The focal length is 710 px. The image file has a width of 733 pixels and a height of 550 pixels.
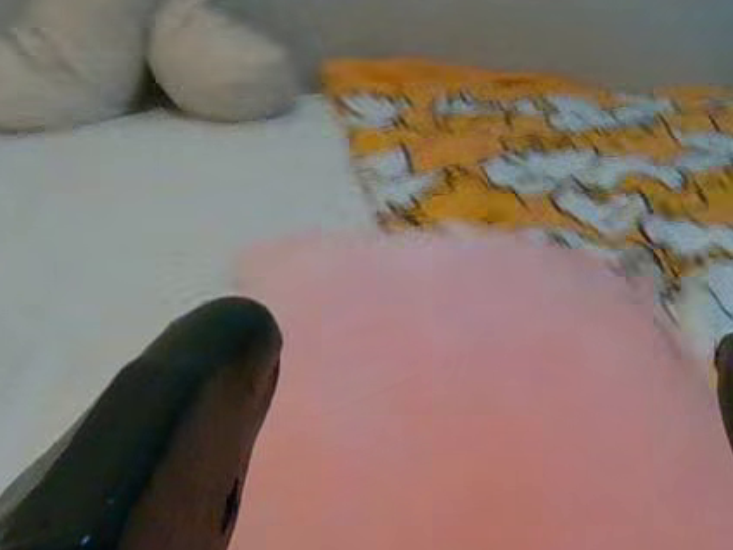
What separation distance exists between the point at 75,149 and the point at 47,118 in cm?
12.8

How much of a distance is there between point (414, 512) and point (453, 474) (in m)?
0.018

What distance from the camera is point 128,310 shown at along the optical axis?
0.569m

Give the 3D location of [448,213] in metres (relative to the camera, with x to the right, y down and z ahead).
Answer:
(0.086, -0.063, 0.724)

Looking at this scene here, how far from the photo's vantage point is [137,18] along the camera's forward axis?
3.412 ft

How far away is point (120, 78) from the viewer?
1.060 metres

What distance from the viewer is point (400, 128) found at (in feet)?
3.247

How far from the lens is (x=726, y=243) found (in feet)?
2.145

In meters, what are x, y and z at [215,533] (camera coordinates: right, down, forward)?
(-0.017, 0.029, 0.083)

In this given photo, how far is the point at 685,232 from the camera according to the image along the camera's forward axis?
680mm

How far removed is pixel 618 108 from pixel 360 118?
441 mm

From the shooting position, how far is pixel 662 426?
0.760 feet

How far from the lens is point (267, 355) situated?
0.105 metres

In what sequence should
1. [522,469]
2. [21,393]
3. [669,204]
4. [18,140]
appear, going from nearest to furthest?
[522,469], [21,393], [669,204], [18,140]

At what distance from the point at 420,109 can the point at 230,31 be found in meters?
0.298

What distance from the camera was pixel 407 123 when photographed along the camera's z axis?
101.4 centimetres

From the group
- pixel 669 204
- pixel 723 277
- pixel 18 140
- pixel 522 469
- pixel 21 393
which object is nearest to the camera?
pixel 522 469

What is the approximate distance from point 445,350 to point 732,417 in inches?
6.71

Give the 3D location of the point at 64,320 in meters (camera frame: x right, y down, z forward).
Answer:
(-0.225, 0.035, 0.558)

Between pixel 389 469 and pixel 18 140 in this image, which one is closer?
pixel 389 469

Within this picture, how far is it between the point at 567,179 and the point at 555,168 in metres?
0.038

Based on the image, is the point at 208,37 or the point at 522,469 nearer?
the point at 522,469
